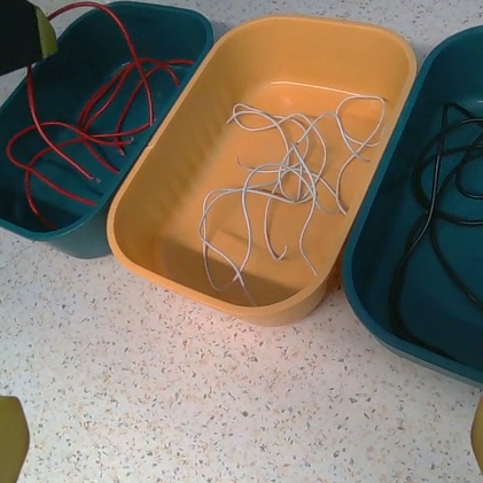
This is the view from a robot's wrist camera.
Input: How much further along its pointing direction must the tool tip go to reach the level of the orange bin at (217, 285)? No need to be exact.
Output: 0.23 m.
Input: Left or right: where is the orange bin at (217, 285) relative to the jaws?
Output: Left.
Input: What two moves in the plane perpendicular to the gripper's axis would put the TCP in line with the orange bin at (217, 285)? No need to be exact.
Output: Left 0.02 m / down 0.10 m.
